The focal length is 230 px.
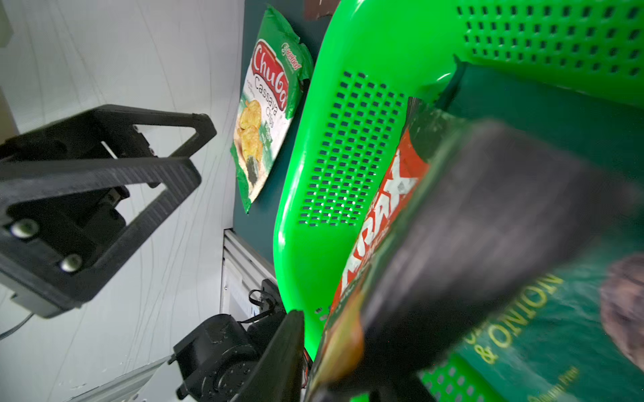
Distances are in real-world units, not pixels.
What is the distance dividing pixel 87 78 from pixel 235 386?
0.471 meters

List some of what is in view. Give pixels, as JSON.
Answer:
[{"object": "bag", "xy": [393, 188]}]

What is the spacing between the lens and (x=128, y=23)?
0.367 m

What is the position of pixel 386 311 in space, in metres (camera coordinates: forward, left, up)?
(0.063, -0.016, -0.030)

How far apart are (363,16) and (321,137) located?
0.081m

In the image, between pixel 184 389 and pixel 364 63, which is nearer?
pixel 364 63

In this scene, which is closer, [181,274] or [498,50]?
[498,50]

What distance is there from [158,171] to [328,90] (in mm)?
121

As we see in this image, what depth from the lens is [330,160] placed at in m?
0.200

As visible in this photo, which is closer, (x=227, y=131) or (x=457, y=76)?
(x=457, y=76)

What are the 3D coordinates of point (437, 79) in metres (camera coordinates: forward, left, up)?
(0.192, -0.091, 0.092)

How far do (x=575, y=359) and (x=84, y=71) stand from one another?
619 mm

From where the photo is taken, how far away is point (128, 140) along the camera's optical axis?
0.580 feet

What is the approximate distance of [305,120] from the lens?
184 mm

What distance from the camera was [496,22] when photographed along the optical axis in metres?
0.135

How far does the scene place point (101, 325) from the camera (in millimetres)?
455

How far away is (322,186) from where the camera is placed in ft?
0.684

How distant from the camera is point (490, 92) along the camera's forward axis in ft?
0.505
